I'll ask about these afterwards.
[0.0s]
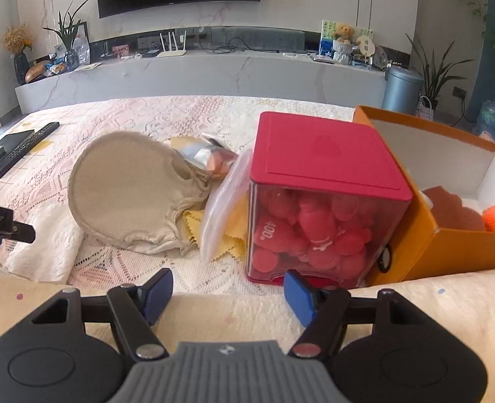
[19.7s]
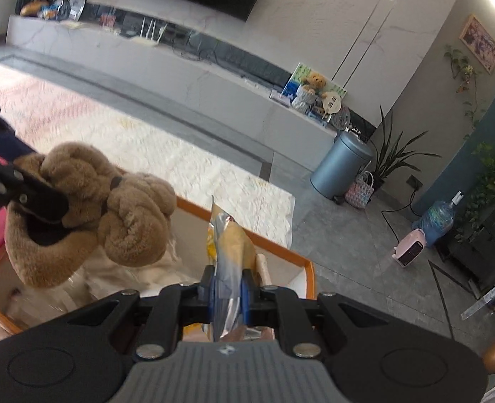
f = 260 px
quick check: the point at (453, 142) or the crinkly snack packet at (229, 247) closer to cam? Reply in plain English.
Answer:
For the point at (453, 142) versus the crinkly snack packet at (229, 247), closer to the camera is the crinkly snack packet at (229, 247).
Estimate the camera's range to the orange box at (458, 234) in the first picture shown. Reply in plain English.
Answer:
The distance between the lens and the orange box at (458, 234) in the first picture shown is 13.6 cm.
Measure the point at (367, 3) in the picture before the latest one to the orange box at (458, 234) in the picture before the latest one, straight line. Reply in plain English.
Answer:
In the real scene, the point at (367, 3) in the picture before the latest one and the orange box at (458, 234) in the picture before the latest one are separated by 202.3 cm, point to point.
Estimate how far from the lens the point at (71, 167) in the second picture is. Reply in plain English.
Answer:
The point at (71, 167) in the second picture has a depth from the camera of 14.5 cm.
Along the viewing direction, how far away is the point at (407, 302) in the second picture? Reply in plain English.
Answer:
The point at (407, 302) in the second picture lies at roughly 128.1 cm from the camera.
